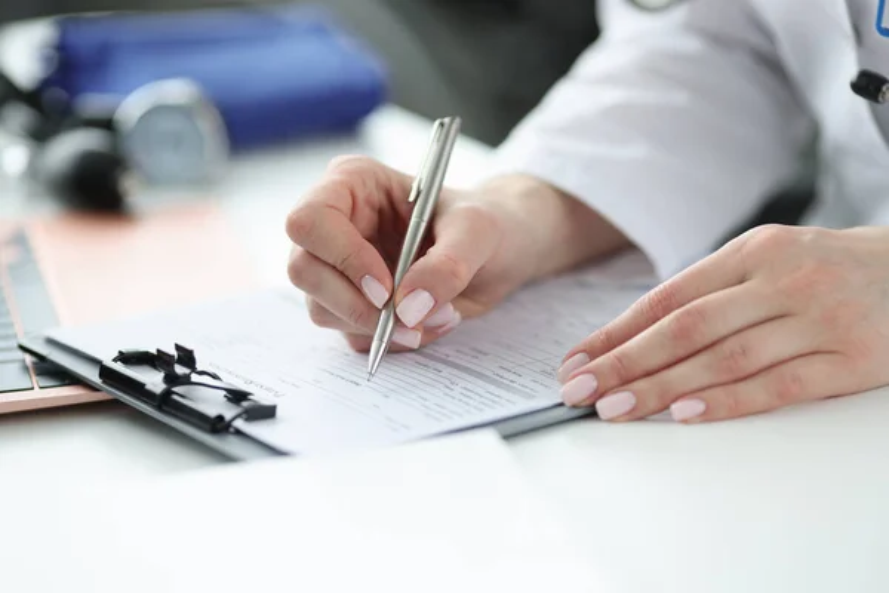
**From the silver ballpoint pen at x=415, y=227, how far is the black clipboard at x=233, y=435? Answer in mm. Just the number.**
147

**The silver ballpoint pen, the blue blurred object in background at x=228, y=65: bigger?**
blue blurred object in background

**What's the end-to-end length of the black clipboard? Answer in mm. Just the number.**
260

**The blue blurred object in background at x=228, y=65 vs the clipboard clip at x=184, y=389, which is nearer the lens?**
clipboard clip

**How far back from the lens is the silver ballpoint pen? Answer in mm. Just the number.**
860

